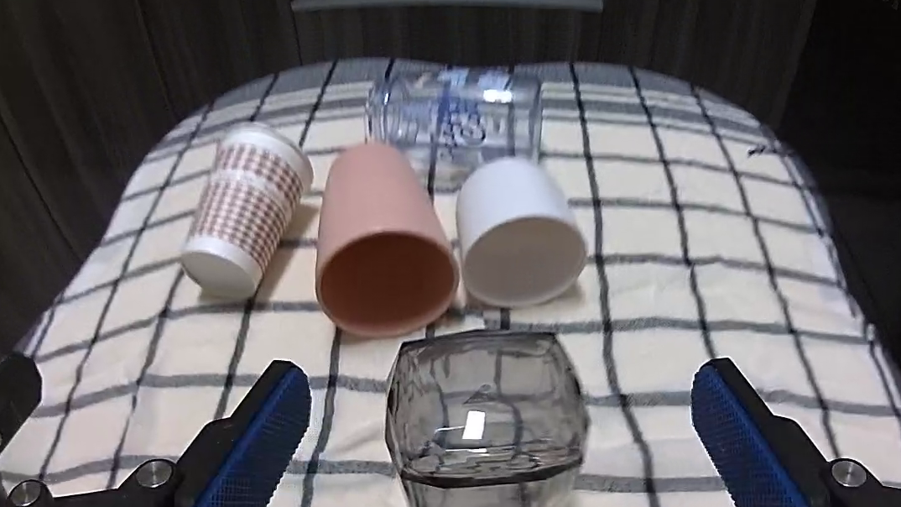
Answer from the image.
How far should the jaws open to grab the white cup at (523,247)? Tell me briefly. Around 0.060 meters across.
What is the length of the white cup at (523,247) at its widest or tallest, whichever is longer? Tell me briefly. Roughly 0.084 meters.
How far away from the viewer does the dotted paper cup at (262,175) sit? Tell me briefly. Around 0.290 meters.
